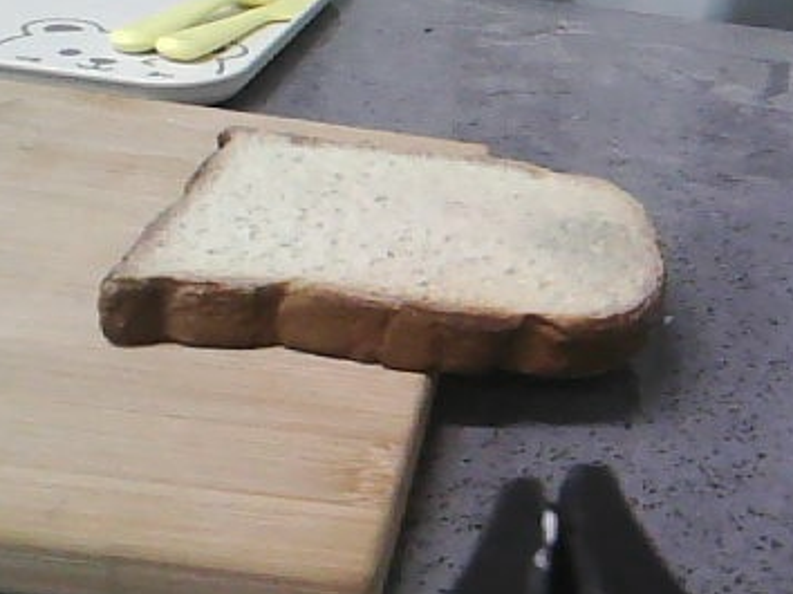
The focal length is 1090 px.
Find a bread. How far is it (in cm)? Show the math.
Position in the image: (397, 247)
Edges: (143, 232), (663, 281)
Span in pixels = √((663 − 143)² + (281 − 232)²) = 522 px
True span ≈ 13.6 cm
Distance = focal length × true span ÷ span in pixels = 1090 × 13.6 ÷ 522 = 28.4 cm
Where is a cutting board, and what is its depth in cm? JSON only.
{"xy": [39, 348], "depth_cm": 26.0}
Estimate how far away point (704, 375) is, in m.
0.319
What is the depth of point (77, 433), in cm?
23.3
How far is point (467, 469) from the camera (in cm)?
26.5
